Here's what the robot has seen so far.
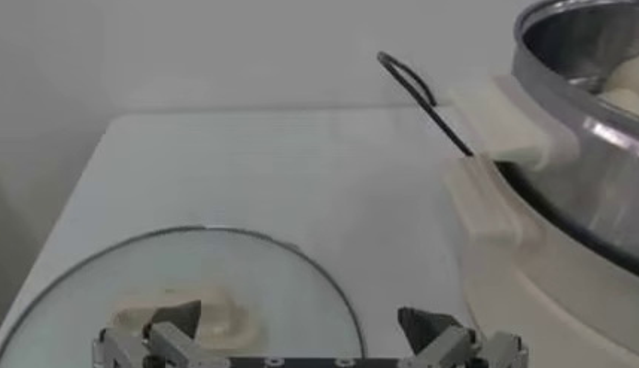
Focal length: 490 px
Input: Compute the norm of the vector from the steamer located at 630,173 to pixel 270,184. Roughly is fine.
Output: Measured in 3D, the distance from the steamer located at 630,173 to pixel 270,184 is 37 centimetres.
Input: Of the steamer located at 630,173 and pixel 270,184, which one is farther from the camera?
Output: From the camera's viewpoint, the farther of pixel 270,184 and the steamer located at 630,173 is pixel 270,184.
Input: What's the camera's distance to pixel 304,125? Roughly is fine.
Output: The distance from the camera to pixel 304,125 is 66 centimetres.
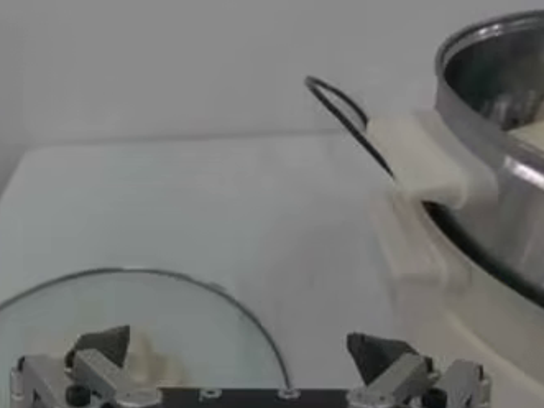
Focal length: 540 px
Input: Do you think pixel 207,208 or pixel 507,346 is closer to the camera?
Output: Between pixel 207,208 and pixel 507,346, the one closer to the camera is pixel 507,346.
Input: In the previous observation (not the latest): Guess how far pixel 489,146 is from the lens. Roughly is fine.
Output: The distance from the camera to pixel 489,146 is 27 centimetres.
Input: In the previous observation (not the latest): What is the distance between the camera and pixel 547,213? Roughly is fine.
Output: The camera depth at pixel 547,213 is 30 centimetres.
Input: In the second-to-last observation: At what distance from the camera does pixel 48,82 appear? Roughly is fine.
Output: Pixel 48,82 is at a depth of 62 centimetres.
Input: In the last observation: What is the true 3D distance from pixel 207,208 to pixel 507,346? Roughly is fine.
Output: The segment joining pixel 207,208 and pixel 507,346 has a length of 34 centimetres.
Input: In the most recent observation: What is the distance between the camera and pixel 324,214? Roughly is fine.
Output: The estimated depth of pixel 324,214 from the camera is 59 centimetres.
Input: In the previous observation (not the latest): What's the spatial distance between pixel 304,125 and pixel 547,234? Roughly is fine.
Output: Pixel 304,125 and pixel 547,234 sit about 41 centimetres from each other.
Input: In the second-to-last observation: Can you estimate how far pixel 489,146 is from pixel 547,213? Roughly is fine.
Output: Pixel 547,213 and pixel 489,146 are 6 centimetres apart.
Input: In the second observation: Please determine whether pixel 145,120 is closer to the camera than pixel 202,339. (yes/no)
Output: no
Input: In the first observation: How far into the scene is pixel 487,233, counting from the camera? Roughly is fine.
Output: The camera's distance to pixel 487,233 comes out to 31 centimetres.
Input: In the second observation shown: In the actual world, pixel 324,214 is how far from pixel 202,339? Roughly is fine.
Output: In the real scene, pixel 324,214 and pixel 202,339 are separated by 21 centimetres, point to point.
